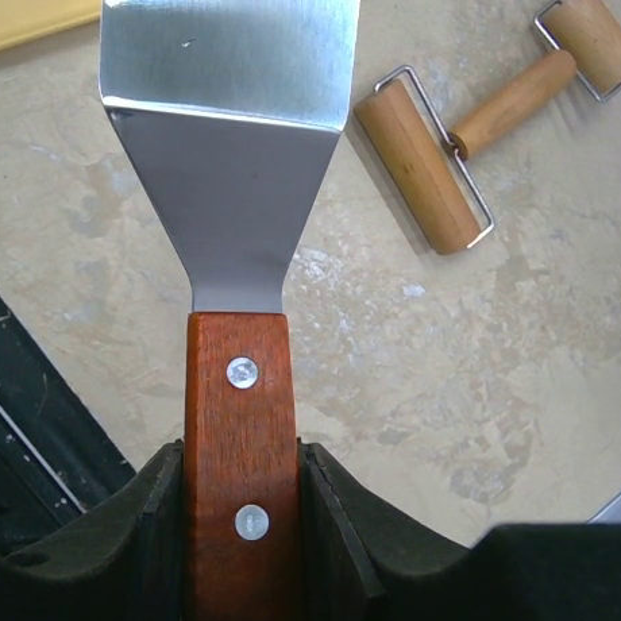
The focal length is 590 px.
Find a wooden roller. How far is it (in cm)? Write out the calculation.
Pixel: (386, 114)
Endpoints: (375, 93), (465, 247)
Apparent size = √((465 - 375)² + (247 - 93)²) = 178 px
Physical size ≈ 10.4 cm
Depth = focal length · physical size / apparent size = 590 · 10.4 / 178 = 34.5 cm
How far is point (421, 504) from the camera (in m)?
0.408
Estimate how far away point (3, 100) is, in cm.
29.1
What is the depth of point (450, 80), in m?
0.362
